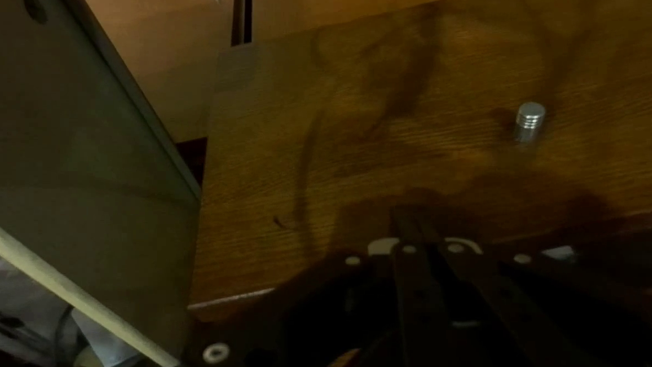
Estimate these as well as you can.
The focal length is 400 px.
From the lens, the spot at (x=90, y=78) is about 9.3in away.
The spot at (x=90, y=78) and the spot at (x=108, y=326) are 5.5in apart.
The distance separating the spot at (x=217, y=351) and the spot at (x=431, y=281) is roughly 2.1in.
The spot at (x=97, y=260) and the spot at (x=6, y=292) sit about 2.7in from each other.
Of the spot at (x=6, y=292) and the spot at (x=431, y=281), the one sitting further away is the spot at (x=6, y=292).
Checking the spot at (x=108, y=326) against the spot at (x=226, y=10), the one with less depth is the spot at (x=108, y=326).
